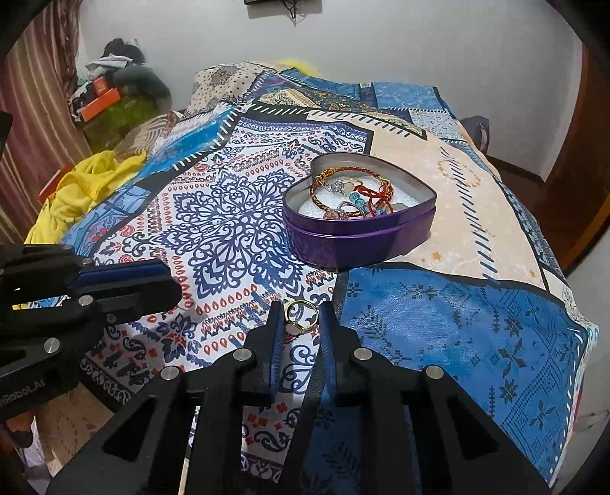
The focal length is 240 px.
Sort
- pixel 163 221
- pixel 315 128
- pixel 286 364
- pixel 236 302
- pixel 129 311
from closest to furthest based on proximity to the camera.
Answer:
1. pixel 129 311
2. pixel 286 364
3. pixel 236 302
4. pixel 163 221
5. pixel 315 128

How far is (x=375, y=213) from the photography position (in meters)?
0.14

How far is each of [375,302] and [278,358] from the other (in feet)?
0.21

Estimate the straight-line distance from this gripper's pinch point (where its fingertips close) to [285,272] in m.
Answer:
0.03

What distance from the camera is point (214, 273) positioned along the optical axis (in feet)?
0.46

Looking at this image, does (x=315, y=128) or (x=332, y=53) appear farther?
(x=332, y=53)

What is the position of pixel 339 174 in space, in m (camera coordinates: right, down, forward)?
(0.034, -0.063, 0.182)

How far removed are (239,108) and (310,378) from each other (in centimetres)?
31.6

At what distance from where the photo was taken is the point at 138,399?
4.9 centimetres

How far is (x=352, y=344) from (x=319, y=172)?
13.2 centimetres

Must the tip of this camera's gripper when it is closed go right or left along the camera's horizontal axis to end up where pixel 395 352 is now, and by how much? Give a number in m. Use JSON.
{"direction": "right", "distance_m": 0.048}

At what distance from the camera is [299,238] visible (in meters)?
0.14

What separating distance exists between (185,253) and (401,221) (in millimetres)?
137

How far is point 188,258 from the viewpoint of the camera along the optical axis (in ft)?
0.47

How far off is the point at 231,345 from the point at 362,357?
6.9 cm

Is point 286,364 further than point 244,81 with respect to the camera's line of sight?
No

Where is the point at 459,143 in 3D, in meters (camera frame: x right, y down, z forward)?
(0.356, -0.238, 0.385)

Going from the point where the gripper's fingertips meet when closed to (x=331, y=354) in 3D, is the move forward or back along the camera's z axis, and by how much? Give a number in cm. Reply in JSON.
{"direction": "back", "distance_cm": 4.9}

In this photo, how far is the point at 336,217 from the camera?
0.422 ft

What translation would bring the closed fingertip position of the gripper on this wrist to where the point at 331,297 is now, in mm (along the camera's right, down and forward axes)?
(18, -11, 1)

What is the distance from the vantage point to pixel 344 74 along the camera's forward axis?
1055mm

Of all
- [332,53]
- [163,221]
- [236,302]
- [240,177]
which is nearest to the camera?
[236,302]

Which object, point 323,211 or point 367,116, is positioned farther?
point 367,116

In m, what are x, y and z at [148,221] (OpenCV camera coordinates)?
(-0.119, -0.024, 0.161)

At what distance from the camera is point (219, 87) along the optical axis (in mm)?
472

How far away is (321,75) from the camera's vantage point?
1088 millimetres

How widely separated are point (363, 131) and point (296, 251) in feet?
0.63
